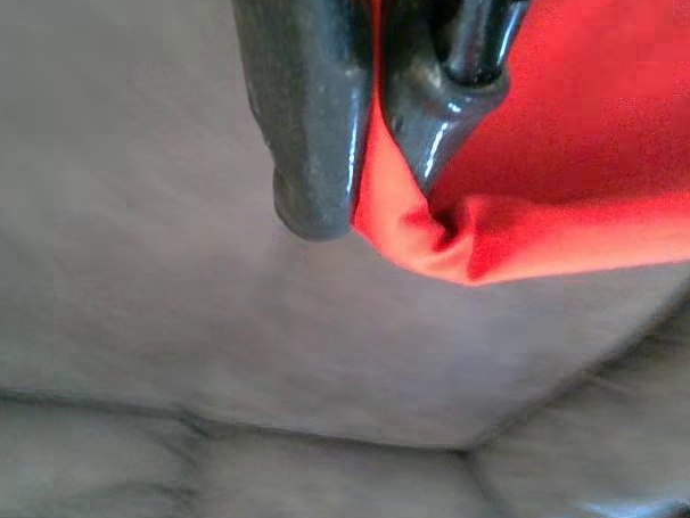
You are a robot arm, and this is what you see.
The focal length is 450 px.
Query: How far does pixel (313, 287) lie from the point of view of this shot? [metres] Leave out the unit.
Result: 0.471
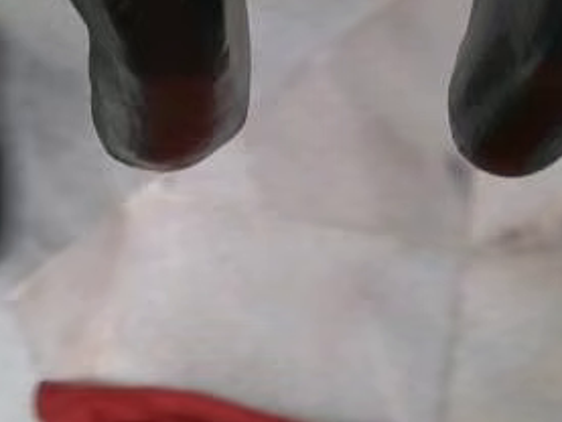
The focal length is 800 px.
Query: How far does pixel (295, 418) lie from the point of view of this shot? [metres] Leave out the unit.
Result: 0.619
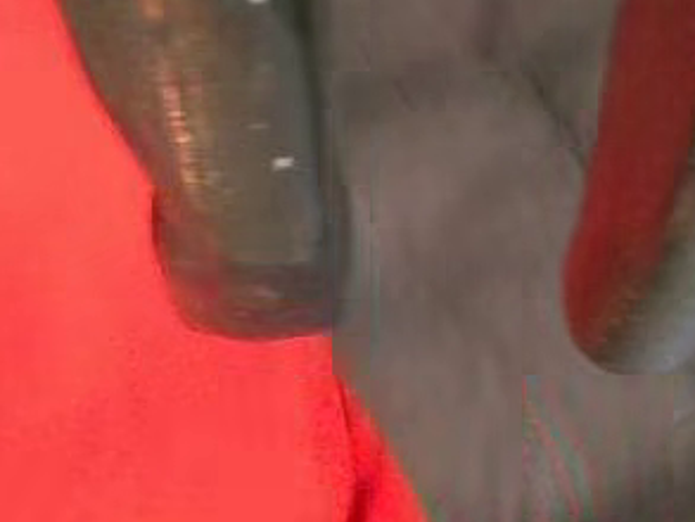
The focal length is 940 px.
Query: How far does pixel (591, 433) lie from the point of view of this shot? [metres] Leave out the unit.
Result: 0.560
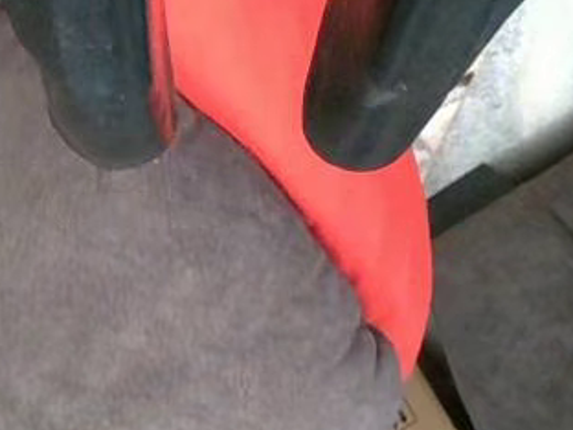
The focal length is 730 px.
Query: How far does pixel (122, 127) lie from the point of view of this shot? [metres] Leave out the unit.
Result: 0.084
